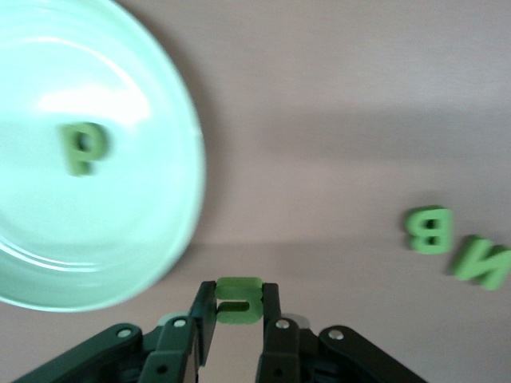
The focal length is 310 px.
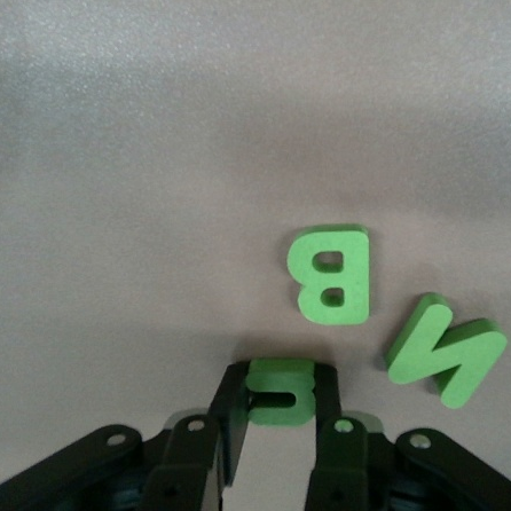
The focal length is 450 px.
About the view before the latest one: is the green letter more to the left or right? Right.
